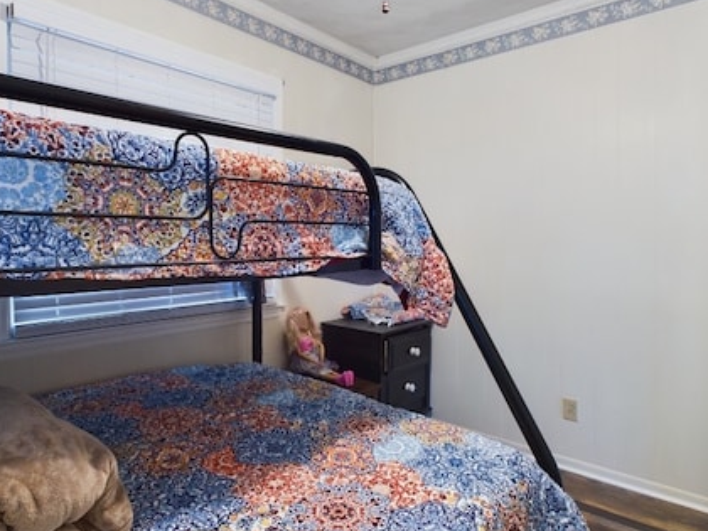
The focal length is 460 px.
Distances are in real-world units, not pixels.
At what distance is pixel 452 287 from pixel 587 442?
164 centimetres

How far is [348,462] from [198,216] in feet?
2.43

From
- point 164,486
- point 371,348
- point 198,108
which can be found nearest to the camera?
point 164,486

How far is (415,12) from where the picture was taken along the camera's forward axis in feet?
8.38

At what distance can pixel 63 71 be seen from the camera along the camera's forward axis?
5.16 feet

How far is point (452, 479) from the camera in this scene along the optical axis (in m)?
1.16

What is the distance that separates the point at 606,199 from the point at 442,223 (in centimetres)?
88

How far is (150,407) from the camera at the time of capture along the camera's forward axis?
1.52m

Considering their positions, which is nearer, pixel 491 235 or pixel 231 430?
pixel 231 430

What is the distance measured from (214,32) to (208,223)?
65.4 inches

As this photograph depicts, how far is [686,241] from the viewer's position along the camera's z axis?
92.4 inches

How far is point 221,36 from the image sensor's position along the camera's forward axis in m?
2.18

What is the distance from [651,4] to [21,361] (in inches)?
124

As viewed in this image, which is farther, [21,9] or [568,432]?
[568,432]

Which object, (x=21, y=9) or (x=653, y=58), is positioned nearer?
(x=21, y=9)

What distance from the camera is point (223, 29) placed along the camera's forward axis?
2.19 meters

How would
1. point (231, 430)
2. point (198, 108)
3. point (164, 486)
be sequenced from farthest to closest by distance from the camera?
point (198, 108) > point (231, 430) > point (164, 486)

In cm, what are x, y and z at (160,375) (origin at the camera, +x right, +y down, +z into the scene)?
(-82, 46, 186)

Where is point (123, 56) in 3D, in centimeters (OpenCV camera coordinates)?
(-97, -87, 177)

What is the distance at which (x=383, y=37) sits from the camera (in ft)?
9.40

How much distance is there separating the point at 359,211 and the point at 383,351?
4.23 feet

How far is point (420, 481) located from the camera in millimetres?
1139

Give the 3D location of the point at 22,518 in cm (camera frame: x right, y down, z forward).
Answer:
(-50, 38, 65)
